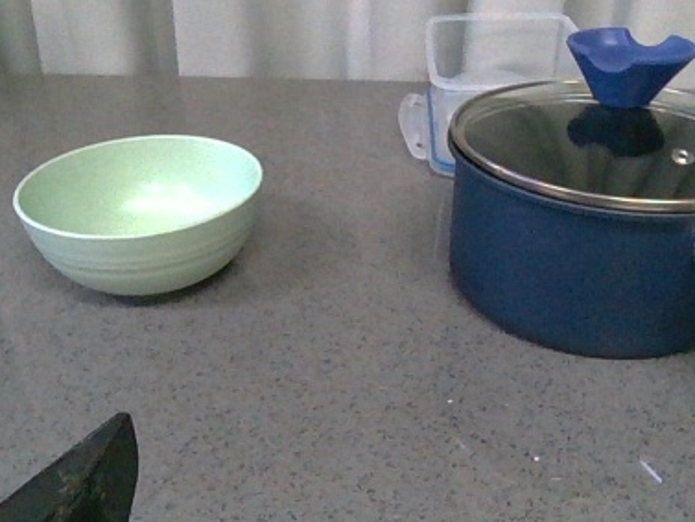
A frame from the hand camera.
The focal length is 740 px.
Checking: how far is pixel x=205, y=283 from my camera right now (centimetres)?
42.0 centimetres
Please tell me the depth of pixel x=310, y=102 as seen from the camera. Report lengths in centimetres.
70.3 centimetres
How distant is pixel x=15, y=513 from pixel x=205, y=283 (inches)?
13.6 inches
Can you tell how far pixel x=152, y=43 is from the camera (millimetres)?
783 millimetres
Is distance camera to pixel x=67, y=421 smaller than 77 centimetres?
yes
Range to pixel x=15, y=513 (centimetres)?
7.8 centimetres
